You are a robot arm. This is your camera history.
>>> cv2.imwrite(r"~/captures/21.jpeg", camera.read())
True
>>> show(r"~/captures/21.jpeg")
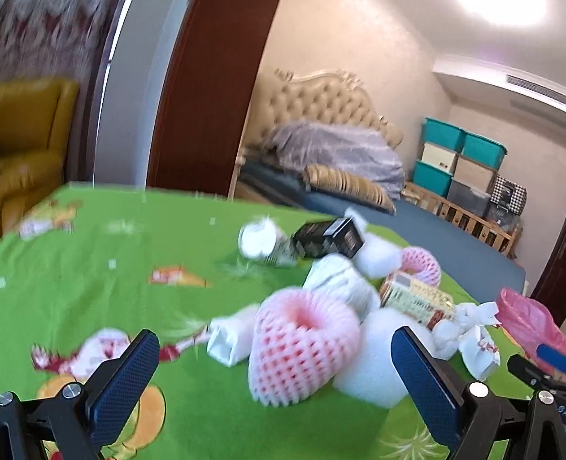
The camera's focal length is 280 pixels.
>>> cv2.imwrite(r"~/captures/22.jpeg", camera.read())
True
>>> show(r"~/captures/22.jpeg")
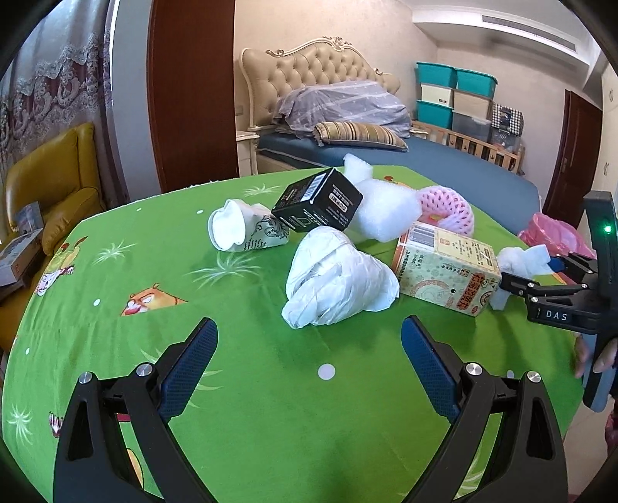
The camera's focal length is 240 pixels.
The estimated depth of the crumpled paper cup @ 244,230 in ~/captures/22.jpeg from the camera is two hundred eleven millimetres.
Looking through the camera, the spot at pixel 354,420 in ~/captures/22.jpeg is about one hundred twenty millimetres away.
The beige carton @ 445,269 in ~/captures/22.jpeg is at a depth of one hundred seventy-four millimetres.
